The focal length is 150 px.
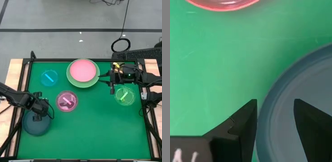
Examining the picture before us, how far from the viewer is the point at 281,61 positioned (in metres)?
0.152

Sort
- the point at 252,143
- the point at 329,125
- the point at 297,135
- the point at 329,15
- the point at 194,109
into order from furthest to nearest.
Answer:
the point at 194,109
the point at 297,135
the point at 329,15
the point at 252,143
the point at 329,125

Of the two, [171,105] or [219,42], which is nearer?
[219,42]

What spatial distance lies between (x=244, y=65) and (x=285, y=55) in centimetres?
4.7

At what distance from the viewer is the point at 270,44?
0.152 m

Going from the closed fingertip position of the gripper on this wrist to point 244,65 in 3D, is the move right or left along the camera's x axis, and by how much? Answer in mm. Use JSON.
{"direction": "left", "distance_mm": 26}

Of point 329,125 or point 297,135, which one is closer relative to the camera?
point 329,125

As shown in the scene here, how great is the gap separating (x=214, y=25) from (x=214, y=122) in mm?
113

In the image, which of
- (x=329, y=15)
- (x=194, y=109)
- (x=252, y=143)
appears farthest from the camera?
(x=194, y=109)

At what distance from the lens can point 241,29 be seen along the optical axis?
15.6cm

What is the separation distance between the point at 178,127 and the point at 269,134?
0.119 m

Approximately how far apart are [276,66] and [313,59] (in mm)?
38

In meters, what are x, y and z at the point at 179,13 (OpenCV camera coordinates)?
(-0.080, -0.076, 0.168)

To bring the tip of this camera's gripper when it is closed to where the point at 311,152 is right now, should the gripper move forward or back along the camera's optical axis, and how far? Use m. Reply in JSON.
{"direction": "back", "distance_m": 0.033}

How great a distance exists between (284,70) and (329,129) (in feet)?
0.320

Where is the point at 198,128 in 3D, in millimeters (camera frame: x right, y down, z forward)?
(-67, 61, 189)

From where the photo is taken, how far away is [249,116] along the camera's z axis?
76 mm

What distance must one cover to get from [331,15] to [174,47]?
0.569 feet

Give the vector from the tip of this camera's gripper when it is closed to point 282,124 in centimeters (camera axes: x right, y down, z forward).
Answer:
(1.8, 3.0, 5.5)

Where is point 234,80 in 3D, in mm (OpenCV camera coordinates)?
(-19, 0, 168)

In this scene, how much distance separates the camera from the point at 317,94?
149mm

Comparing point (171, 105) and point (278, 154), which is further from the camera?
point (171, 105)

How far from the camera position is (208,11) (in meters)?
0.161

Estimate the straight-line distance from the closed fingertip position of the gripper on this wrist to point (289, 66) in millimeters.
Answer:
57

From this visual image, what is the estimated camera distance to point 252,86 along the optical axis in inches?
6.46

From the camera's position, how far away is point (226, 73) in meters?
0.168

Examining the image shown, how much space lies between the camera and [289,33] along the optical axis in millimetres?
146
